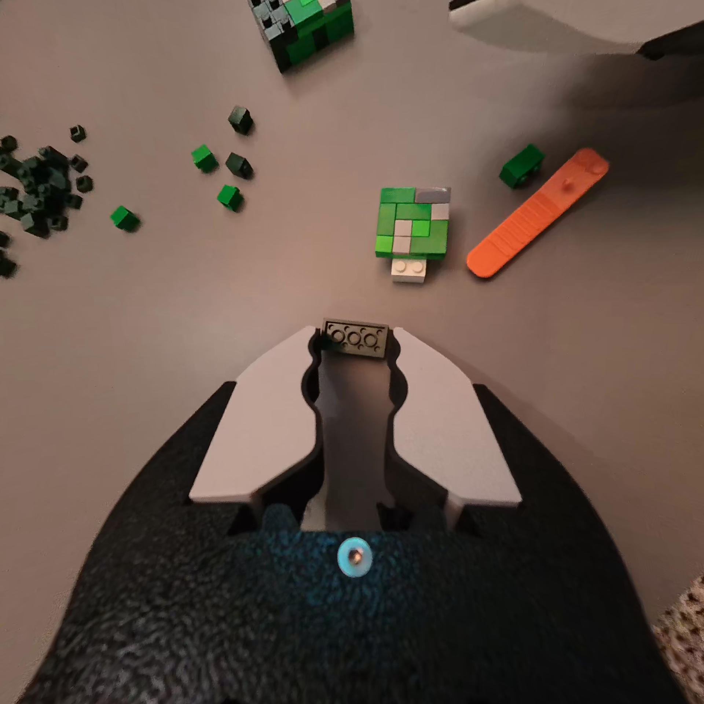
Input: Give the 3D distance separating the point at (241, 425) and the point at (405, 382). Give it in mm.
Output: ~50 mm
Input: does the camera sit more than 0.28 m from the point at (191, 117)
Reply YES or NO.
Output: NO
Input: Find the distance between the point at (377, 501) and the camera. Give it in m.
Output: ~0.14 m
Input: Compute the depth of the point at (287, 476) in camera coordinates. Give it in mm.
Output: ~66 mm
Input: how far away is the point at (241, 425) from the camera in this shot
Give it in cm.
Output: ~8 cm
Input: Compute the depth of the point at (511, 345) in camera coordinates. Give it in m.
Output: ~0.14 m
